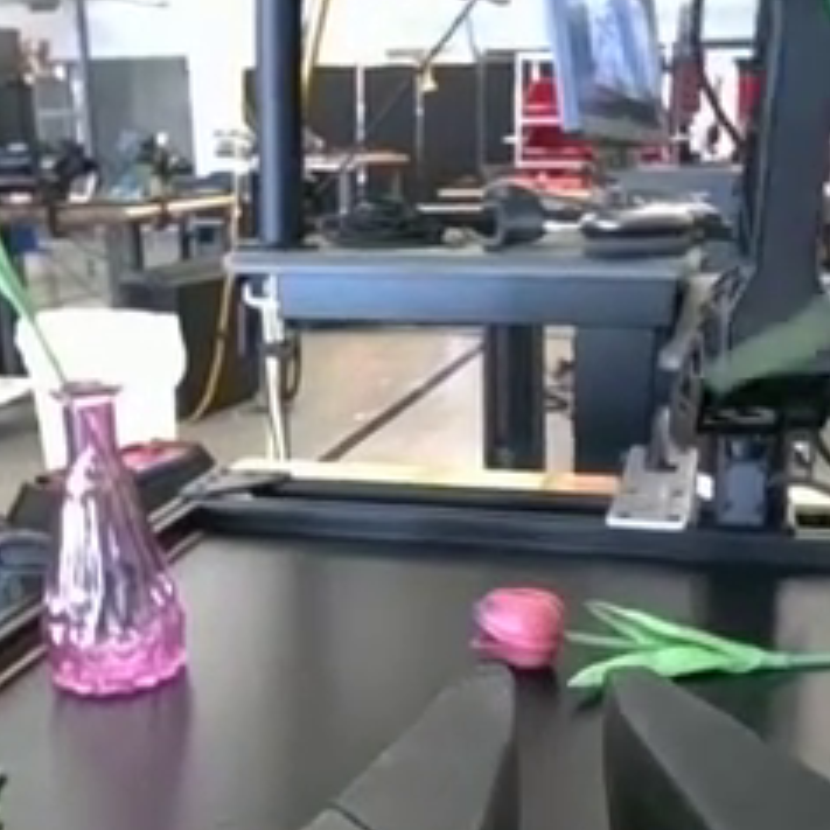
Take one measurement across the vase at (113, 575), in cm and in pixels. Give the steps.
Real size ≈ 14.7 cm
Edge pixels: (113, 390), (113, 695)
Apparent size = 695 − 390 = 305 px
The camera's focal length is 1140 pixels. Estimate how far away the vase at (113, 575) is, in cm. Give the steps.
Distance = focal length × real size ÷ apparent size = 1140 × 14.7 ÷ 305 = 54.9 cm
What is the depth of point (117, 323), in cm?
310.3
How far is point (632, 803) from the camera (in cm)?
9.2
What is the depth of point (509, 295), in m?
1.055
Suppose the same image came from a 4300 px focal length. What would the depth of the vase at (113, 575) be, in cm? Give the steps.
Distance = focal length × real size ÷ apparent size = 4300 × 14.7 ÷ 305 = 207.2 cm
